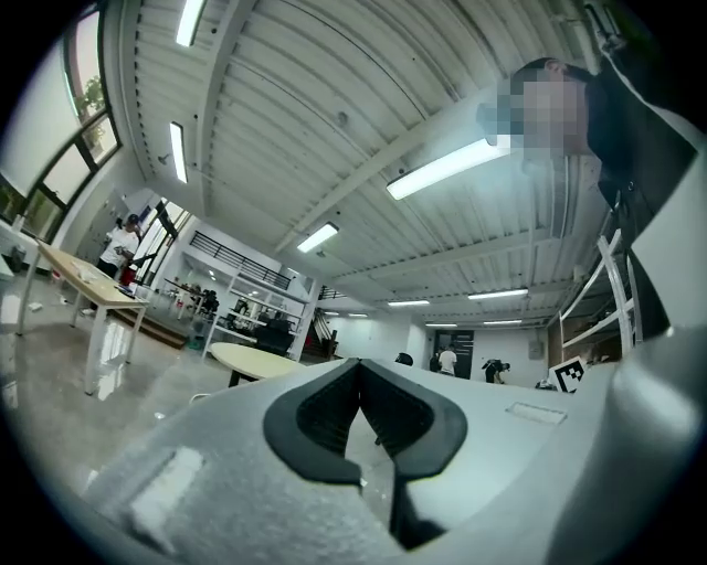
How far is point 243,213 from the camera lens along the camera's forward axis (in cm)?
298.2

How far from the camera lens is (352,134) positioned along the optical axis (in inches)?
53.28

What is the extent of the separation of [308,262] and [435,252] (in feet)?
10.512

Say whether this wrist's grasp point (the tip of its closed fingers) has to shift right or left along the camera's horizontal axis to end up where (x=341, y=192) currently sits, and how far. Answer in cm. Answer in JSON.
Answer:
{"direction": "left", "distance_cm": 17.8}

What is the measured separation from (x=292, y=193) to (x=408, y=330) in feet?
17.367

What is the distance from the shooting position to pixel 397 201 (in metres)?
2.028

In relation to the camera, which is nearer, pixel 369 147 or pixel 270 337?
pixel 369 147

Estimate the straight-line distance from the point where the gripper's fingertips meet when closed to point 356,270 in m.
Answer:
4.144

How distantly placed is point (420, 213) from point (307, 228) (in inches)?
81.20

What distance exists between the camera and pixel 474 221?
75.73 inches

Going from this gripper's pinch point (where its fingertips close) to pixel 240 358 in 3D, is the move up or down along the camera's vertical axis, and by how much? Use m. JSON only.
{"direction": "down", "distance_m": 0.587}

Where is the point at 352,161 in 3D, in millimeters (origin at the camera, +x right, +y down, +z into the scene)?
(-33, -1301, 1640)

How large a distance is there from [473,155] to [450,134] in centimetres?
40.8

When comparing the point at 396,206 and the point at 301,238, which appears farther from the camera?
the point at 301,238

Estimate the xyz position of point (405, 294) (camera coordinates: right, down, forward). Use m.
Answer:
(1.537, 0.492, 4.992)

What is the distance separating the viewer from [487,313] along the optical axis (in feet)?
15.710

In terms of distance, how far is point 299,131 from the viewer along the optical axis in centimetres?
139.2

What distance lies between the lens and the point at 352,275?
14.633 ft

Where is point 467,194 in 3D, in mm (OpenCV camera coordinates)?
(1307, -977, 1619)

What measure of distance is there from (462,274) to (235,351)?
12.738 ft

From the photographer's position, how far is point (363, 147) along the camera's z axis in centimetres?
146.3

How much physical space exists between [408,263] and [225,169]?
359.7 cm

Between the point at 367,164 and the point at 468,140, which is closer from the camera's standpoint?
the point at 468,140

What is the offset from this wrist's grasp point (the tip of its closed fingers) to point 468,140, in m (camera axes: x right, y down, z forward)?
(1.023, -1.311, 0.976)

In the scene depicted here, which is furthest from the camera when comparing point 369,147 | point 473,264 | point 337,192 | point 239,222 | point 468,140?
point 239,222

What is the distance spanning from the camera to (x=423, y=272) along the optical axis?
351.3 cm

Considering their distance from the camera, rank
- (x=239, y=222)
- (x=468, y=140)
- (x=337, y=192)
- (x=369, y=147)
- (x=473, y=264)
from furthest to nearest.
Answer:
(x=239, y=222)
(x=473, y=264)
(x=337, y=192)
(x=369, y=147)
(x=468, y=140)
